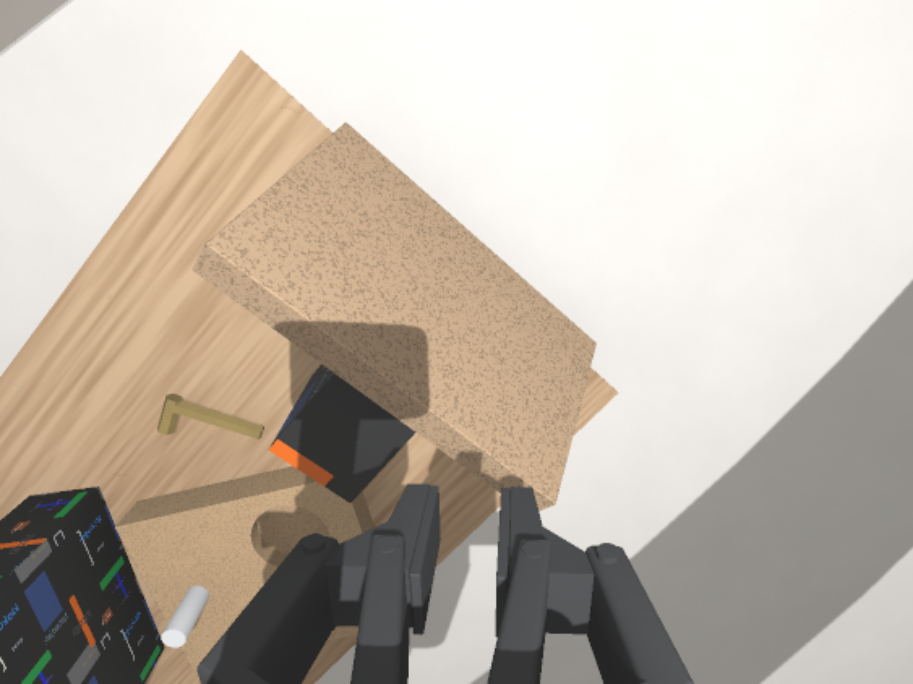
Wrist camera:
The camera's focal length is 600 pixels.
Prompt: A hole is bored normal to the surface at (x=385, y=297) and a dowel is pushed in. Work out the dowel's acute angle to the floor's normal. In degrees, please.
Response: ~59 degrees

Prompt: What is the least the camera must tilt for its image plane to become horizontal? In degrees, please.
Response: ~19 degrees

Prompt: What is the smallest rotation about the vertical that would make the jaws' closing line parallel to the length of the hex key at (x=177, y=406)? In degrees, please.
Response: ~22 degrees

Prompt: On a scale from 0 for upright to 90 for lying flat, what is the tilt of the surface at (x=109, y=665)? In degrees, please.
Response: ~0 degrees

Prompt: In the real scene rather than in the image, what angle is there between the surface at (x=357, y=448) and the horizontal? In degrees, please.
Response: ~0 degrees

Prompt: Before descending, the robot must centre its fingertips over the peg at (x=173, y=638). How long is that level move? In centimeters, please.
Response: ~22 cm

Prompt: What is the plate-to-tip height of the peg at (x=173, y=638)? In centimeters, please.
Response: ~3 cm

